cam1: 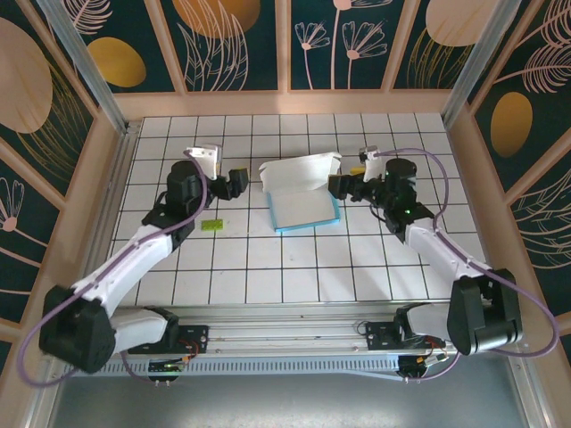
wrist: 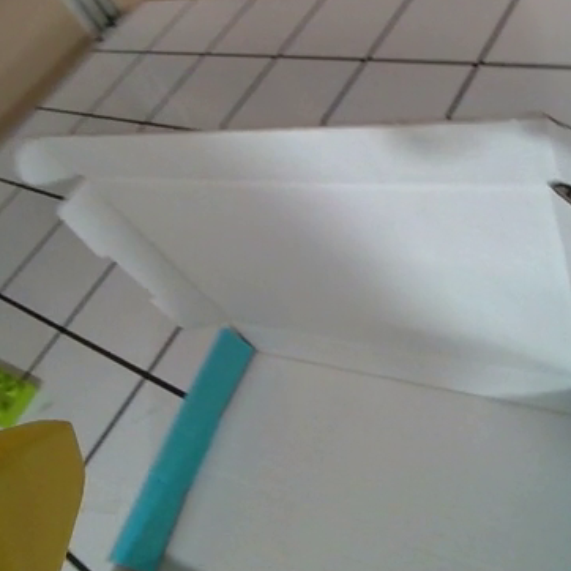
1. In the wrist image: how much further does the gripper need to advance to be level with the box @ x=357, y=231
126 mm
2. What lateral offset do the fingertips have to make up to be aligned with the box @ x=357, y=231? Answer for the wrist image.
right: 9 mm
